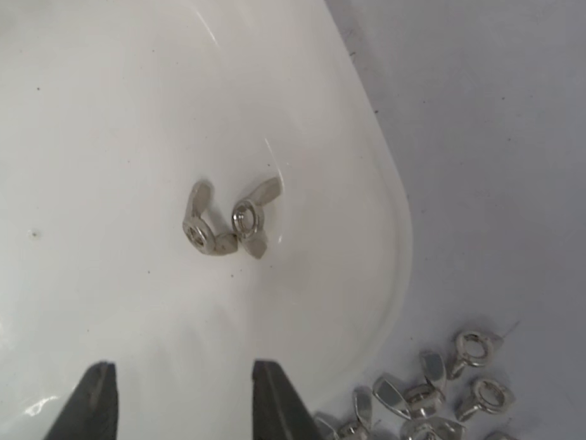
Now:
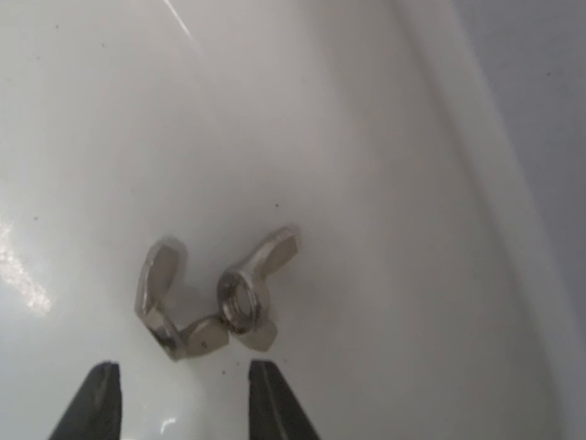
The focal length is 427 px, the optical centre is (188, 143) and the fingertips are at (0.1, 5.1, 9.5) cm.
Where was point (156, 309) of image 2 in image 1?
[196, 218]
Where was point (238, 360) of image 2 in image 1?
[242, 267]
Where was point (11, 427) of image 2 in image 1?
[98, 299]
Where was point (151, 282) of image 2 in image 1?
[193, 205]
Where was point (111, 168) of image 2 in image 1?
[174, 131]
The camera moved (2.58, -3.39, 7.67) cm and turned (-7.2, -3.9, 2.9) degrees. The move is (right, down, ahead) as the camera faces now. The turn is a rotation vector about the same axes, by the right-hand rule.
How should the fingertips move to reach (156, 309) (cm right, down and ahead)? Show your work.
In image 1: (196, 218)
Lens distortion: small
With the camera's turn undone = (196, 218) rotated by (7.2, 3.9, -2.9) degrees = (227, 163)
Disparity in y = 163 - 309 = -146 px
Pixels from centre = 163 - 143 = 20 px
Depth = (focal length · move down - pixels from centre · move ahead) / disparity = (427 · (-3.39) - 20 · 7.67) / (-146) = (-1447.53 - 153.4) / (-146) = -1600.93 / (-146) = 11.0 cm
Right of the camera ≈ -0.8 cm
Down from the camera ≈ 4.0 cm
From the fingertips = (right, down, depth) - fingertips = (-0.8, 4.0, 11.0) - (0.1, 5.1, 9.5) = (-0.9, -1.1, 1.5) cm
Would closing now pinch that exact spot? no
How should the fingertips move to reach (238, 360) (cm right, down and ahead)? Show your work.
In image 1: (242, 267)
Lens distortion: small
With the camera's turn undone = (242, 267) rotated by (7.2, 3.9, -2.9) degrees = (275, 208)
Disparity in y = 208 - 360 = -152 px
Pixels from centre = 208 - 143 = 65 px
Depth = (focal length · move down - pixels from centre · move ahead) / disparity = (427 · (-3.39) - 65 · 7.67) / (-152) = (-1447.53 - 498.55) / (-152) = -1946.08 / (-152) = 12.8 cm
Right of the camera ≈ 1.5 cm
Down from the camera ≈ 6.1 cm
From the fingertips = (right, down, depth) - fingertips = (1.5, 6.1, 12.8) - (0.1, 5.1, 9.5) = (1.4, 1.0, 3.3) cm
Would closing now pinch that exact spot? no
